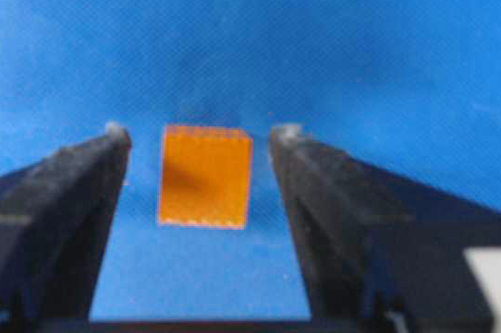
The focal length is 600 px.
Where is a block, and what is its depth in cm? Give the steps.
Pixel: (204, 177)
Opposite edges: (160, 174), (250, 179)
Size in the image = √((250 − 160)² + (179 − 174)²) = 90 px
Physical size ≈ 2.5 cm
Depth = focal length × physical size ÷ size in the image = 600 × 2.5 ÷ 90 = 16.7 cm
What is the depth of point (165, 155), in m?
0.165
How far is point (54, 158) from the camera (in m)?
0.125
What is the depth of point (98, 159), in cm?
12.6
